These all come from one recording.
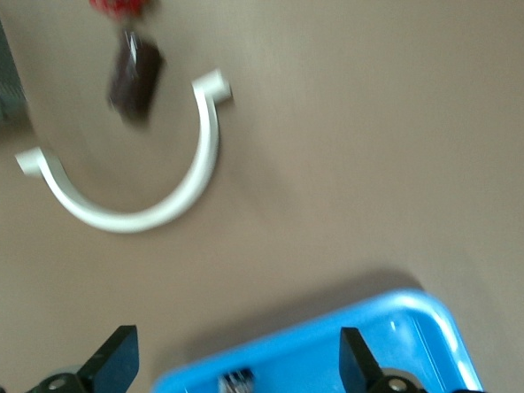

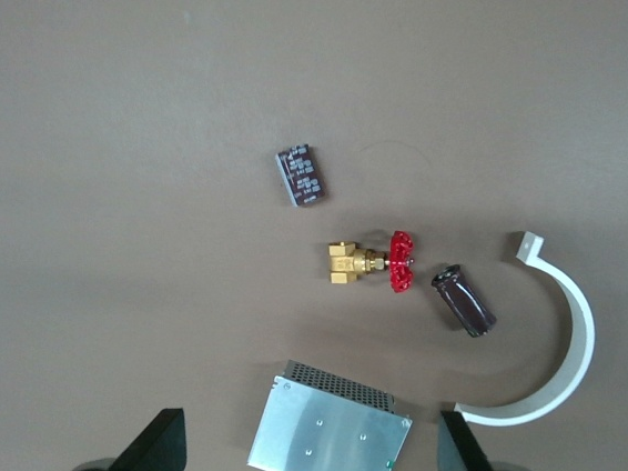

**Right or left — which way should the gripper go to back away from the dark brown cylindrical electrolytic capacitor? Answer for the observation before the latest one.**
right

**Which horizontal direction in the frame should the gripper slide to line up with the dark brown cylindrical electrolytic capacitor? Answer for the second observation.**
right

